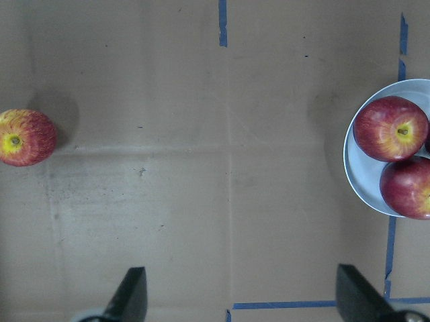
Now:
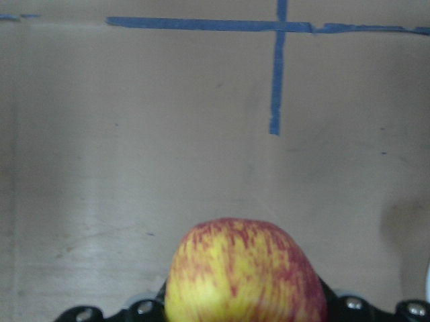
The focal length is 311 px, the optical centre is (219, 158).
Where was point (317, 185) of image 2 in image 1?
[258, 83]
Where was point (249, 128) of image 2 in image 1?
[204, 43]
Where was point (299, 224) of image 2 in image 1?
[246, 113]
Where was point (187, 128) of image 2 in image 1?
[159, 46]
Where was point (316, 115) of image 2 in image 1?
[254, 29]
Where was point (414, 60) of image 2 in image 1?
out of view
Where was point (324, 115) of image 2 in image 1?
[260, 29]
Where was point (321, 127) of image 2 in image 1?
[258, 38]
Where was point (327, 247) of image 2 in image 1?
[268, 130]
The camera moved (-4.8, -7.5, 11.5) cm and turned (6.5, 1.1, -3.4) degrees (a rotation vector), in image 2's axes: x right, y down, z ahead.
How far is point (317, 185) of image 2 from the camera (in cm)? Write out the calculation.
In image 1: (258, 83)
Lens distortion: small
Corrected for the turn = (258, 83) rotated by (-6.5, -1.1, 3.4) degrees = (254, 122)
Disparity in x = 254 − 317 = -63 px
Pixels from centre = 254 − 219 = 35 px
Depth = (focal length × move right − pixels from centre × move ahead) ÷ disparity = (311 × (-4.8) − 35 × 11.5) ÷ (-63) = (-1492.8 − 402.5) ÷ (-63) = -1895.3 ÷ (-63) = 30.1 cm
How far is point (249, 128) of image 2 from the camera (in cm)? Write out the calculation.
In image 1: (204, 43)
Lens distortion: small
Corrected for the turn = (204, 43) rotated by (-6.5, -1.1, 3.4) degrees = (204, 81)
Disparity in y = 81 − 128 = -47 px
Pixels from centre = 81 − 158 = -77 px
Depth = (focal length × move down − pixels from centre × move ahead) ÷ disparity = (311 × (-7.5) − (-77) × 11.5) ÷ (-47) = (-2332.5 − (-885.5)) ÷ (-47) = -1447 ÷ (-47) = 30.8 cm
